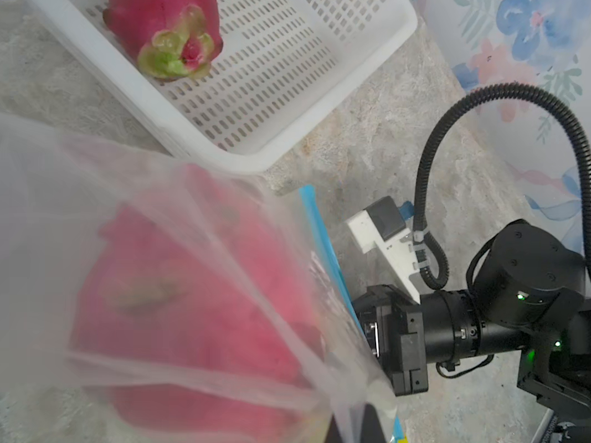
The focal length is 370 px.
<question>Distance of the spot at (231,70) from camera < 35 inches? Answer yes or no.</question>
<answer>Yes.</answer>
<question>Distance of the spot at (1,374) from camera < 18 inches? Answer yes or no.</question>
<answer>Yes.</answer>
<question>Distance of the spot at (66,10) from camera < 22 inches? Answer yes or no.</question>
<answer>Yes.</answer>
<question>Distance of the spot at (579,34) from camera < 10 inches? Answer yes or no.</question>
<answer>No.</answer>
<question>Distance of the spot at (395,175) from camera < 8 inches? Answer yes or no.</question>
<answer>No.</answer>
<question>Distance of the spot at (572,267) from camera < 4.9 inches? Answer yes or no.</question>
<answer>No.</answer>
